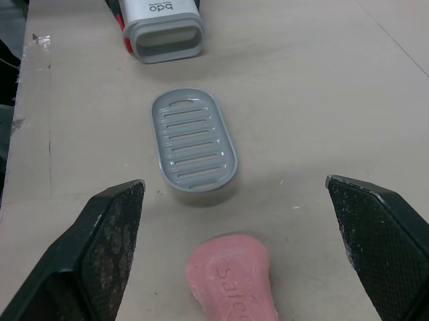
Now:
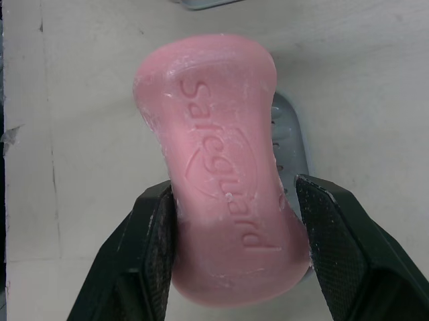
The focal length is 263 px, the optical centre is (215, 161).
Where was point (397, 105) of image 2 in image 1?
[272, 99]
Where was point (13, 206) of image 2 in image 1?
[13, 166]
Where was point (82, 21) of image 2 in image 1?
[78, 64]
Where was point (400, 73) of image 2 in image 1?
[271, 85]
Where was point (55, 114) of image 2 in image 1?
[55, 111]
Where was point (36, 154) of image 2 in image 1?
[37, 133]
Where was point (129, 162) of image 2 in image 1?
[108, 134]
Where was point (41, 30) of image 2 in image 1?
[48, 68]
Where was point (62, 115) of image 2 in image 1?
[59, 111]
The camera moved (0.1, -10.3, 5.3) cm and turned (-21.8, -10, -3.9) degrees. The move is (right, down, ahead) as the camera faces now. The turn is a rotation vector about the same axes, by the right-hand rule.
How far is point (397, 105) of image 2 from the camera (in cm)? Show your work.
In image 1: (272, 99)
Lens distortion: small
Corrected for the turn = (272, 99) rotated by (21.8, 10, 3.9) degrees = (349, -25)
Parallax in y = -25 - 105 = -130 px
Pixels from centre = -25 - 161 = -186 px
Depth = (focal length · move down - pixels from centre · move ahead) / parallax = (263 · (-10.3) - (-186) · 5.3) / (-130) = (-2708.9 - (-985.8)) / (-130) = -1723.1 / (-130) = 13.3 cm
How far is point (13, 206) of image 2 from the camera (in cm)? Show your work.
In image 1: (13, 166)
Lens distortion: small
Corrected for the turn = (13, 166) rotated by (21.8, 10, 3.9) degrees = (70, 55)
Parallax in y = 55 - 206 = -151 px
Pixels from centre = 55 - 161 = -106 px
Depth = (focal length · move down - pixels from centre · move ahead) / parallax = (263 · (-10.3) - (-106) · 5.3) / (-151) = (-2708.9 - (-561.8)) / (-151) = -2147.1 / (-151) = 14.2 cm
